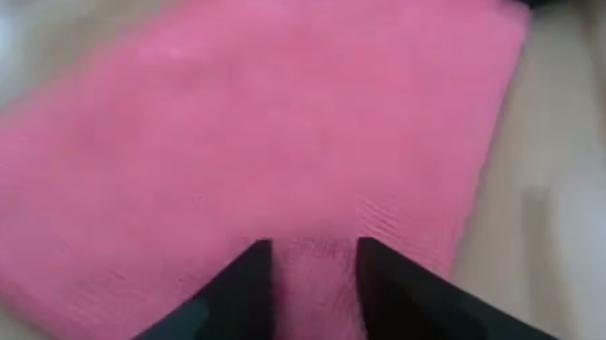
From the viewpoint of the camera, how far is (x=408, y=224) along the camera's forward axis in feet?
0.448

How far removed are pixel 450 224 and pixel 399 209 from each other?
0.016 meters

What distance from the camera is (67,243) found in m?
0.115

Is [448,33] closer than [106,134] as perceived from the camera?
No

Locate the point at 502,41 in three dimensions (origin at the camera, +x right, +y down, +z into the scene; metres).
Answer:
(0.093, -0.060, 0.214)

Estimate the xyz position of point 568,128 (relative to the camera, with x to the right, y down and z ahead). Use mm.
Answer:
(110, -17, 189)

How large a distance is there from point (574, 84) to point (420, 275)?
180 millimetres

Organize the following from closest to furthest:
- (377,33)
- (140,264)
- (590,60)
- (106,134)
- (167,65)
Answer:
1. (140,264)
2. (106,134)
3. (167,65)
4. (377,33)
5. (590,60)

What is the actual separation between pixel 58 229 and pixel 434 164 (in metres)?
0.121

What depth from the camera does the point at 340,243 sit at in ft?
0.419

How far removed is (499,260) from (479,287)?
0.044 feet

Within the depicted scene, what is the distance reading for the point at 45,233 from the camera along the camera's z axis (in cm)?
11.6

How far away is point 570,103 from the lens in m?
0.204

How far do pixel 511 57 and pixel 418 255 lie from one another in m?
0.125

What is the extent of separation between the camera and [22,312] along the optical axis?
102mm

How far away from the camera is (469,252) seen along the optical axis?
135 mm

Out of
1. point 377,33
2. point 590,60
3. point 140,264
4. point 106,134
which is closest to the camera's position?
point 140,264

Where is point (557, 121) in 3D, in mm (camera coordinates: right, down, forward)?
(107, -20, 193)

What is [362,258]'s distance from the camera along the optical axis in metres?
0.101

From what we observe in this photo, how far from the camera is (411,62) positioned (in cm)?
19.2

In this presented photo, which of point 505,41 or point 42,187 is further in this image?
point 505,41

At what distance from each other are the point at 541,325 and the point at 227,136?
4.28 inches

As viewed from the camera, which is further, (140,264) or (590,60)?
(590,60)
